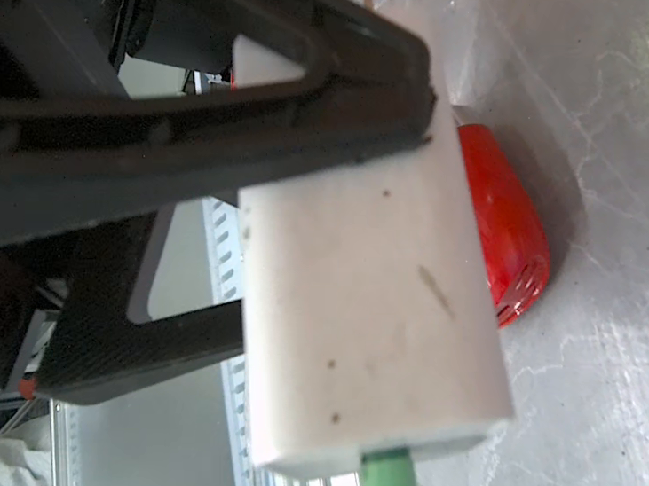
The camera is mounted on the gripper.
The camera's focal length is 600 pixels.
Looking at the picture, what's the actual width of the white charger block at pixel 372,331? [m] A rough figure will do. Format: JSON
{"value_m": 0.03}
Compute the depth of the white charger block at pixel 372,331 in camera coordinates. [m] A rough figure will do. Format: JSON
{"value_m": 0.07}
